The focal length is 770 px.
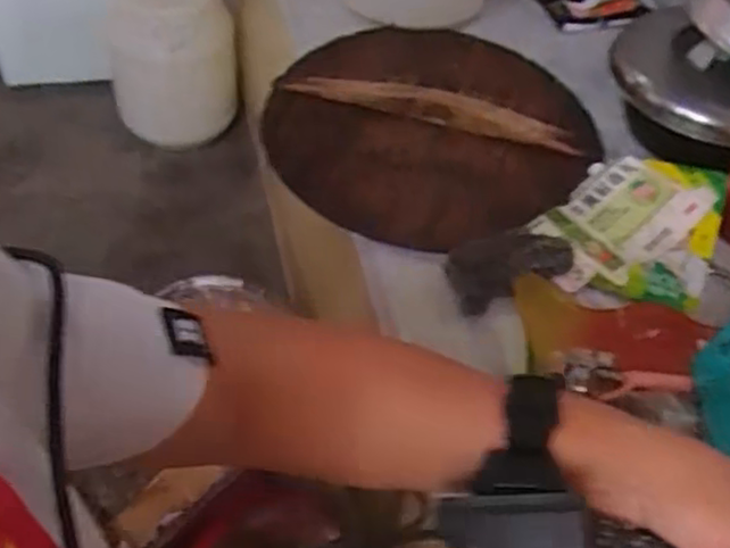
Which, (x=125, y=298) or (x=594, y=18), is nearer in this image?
(x=125, y=298)

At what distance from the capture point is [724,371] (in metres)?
0.644

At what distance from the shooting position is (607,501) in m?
0.382

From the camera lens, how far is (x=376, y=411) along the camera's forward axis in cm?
37.5

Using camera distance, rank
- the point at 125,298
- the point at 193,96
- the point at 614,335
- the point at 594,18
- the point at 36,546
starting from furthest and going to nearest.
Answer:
the point at 193,96
the point at 594,18
the point at 614,335
the point at 125,298
the point at 36,546

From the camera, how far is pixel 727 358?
2.114 feet

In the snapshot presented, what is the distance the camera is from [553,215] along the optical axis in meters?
0.809

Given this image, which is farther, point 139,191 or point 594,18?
point 139,191

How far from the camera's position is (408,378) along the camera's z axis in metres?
0.378

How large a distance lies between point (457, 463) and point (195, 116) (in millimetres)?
1656

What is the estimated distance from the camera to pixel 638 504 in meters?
0.376

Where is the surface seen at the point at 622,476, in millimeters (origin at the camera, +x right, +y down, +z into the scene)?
(126, 99, 376)

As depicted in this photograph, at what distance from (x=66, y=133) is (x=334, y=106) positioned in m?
1.351

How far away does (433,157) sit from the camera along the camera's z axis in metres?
0.869

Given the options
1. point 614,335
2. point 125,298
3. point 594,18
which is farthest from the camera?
point 594,18

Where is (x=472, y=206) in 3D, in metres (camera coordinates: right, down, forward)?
(0.114, -0.072, 0.820)

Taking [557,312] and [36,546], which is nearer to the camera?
[36,546]

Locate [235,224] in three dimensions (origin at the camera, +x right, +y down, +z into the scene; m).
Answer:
(-0.322, -0.123, 1.921)

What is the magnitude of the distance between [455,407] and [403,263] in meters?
0.423

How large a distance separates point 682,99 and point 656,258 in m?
0.198

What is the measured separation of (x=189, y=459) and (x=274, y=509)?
2.174ft

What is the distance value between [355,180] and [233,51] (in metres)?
1.172

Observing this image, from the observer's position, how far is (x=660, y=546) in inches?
14.61
